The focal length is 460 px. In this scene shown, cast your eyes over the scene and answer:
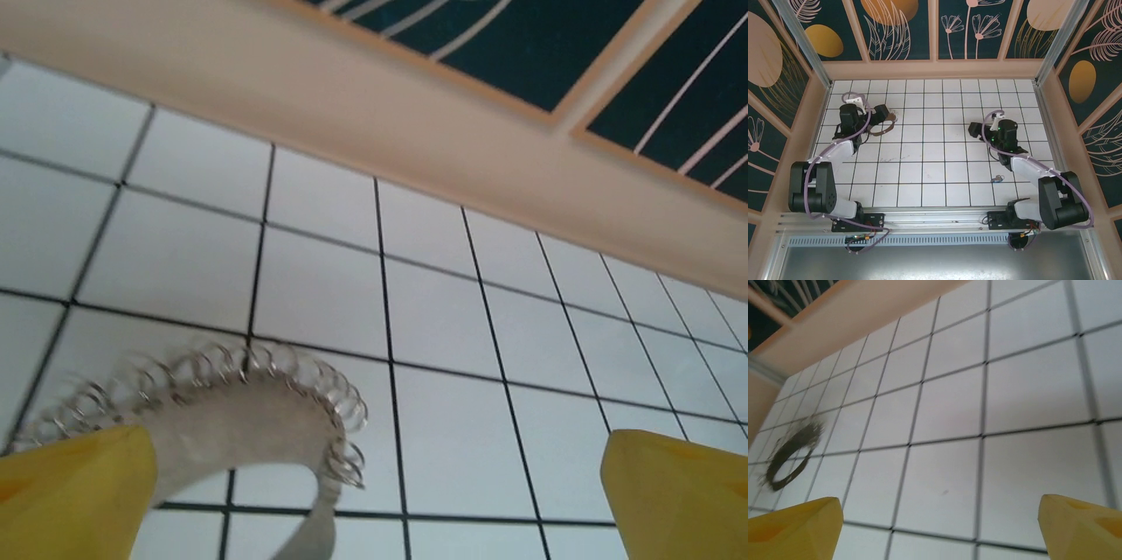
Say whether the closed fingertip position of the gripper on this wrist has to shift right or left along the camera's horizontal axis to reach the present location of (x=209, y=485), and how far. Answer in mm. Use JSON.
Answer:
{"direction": "left", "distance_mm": 83}

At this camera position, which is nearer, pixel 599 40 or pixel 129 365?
pixel 129 365

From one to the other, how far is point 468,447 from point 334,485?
100 millimetres

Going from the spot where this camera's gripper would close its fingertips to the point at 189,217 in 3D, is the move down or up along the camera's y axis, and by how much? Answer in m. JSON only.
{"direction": "up", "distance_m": 0.080}

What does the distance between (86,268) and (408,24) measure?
29.4cm

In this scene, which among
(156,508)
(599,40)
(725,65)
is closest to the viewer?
(156,508)

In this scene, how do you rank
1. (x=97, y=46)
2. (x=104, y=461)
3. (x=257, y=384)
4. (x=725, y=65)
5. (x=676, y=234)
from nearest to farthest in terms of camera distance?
(x=104, y=461)
(x=257, y=384)
(x=97, y=46)
(x=725, y=65)
(x=676, y=234)

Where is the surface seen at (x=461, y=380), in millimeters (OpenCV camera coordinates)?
(66, 72, 343)

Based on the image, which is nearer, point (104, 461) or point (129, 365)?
point (104, 461)

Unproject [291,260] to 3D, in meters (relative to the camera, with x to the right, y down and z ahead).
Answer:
(-0.059, -0.017, 0.342)

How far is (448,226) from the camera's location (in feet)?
1.486

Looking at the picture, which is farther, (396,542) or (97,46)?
(97,46)

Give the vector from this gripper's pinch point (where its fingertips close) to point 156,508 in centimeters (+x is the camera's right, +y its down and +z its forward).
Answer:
(-10.3, 7.2, 12.2)

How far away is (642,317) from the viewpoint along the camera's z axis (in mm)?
510

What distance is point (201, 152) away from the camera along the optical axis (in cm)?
36.7

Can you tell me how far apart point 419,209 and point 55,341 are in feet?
1.030

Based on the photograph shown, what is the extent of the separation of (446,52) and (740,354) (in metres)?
0.506

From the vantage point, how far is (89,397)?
230 millimetres

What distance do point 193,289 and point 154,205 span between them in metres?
0.074

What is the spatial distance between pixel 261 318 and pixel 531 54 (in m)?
0.313

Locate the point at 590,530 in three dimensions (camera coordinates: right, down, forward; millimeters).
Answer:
(150, 170, 312)

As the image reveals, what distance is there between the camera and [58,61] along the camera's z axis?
35.8 centimetres

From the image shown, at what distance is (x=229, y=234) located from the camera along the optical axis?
1.086ft

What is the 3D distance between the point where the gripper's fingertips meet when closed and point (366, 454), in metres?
0.195

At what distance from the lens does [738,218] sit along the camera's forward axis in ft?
1.858

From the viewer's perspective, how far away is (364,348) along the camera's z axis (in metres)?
0.322

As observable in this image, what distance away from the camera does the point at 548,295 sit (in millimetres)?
456
